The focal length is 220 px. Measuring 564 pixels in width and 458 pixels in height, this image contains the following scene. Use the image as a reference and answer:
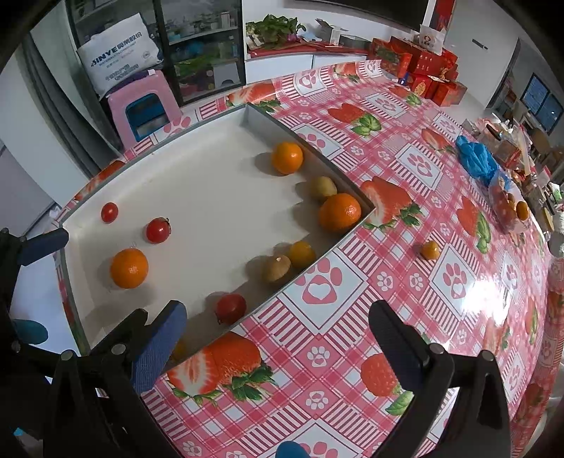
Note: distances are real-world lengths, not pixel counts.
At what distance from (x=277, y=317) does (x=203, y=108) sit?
0.872ft

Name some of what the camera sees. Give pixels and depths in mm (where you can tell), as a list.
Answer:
- blue plastic bag [473, 157]
- orange [128, 267]: 149 mm
- shallow white tray [196, 168]: 233 mm

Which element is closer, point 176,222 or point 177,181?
point 176,222

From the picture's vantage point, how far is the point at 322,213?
18.8cm

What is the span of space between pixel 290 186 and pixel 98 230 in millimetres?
233

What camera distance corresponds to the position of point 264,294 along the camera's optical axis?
7.04 inches

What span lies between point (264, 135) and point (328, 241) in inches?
6.08

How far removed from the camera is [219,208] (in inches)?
8.33

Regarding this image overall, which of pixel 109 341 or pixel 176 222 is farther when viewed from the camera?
pixel 176 222

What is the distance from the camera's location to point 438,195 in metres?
0.238

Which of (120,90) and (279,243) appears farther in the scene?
(120,90)

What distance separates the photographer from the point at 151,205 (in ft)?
0.690

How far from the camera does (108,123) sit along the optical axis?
72.4cm

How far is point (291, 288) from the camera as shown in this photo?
0.186m

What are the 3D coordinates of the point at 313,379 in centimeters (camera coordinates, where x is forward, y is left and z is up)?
(15.2, -3.0, -11.6)

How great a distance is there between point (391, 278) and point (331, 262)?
0.065m

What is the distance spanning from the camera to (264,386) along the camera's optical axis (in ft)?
0.490

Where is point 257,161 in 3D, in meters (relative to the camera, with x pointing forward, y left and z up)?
(0.239, 0.022, 0.091)
